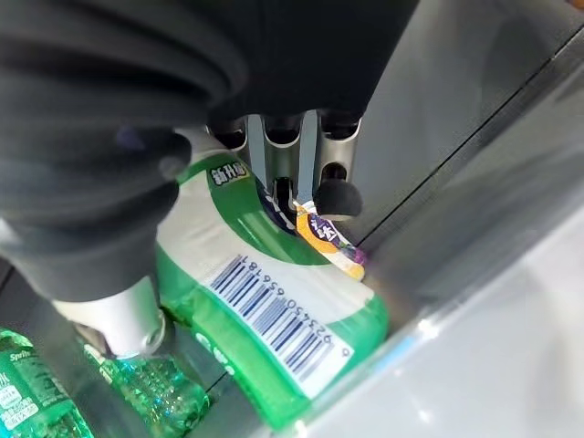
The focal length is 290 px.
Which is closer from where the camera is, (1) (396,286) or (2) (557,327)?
(2) (557,327)

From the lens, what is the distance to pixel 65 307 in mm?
66

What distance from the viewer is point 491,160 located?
0.209 m

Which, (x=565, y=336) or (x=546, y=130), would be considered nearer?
(x=565, y=336)

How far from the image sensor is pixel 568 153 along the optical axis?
0.126 meters

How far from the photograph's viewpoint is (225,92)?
6.2cm

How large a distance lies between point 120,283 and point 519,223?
0.135 m

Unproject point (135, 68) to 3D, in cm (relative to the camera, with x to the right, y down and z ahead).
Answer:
(-2.2, -2.5, 4.4)

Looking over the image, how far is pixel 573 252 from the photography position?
6.7cm

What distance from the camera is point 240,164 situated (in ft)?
0.323

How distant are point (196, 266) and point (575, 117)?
214 millimetres

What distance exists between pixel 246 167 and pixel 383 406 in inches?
3.38

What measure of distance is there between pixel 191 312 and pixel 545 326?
8.4cm

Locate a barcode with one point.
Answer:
(275,315)

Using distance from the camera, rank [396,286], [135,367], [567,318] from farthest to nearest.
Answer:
[135,367] → [396,286] → [567,318]

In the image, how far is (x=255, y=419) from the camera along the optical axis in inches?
6.68

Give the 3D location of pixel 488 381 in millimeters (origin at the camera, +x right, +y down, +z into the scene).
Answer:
(51, 36, 69)

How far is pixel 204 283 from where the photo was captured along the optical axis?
0.077m
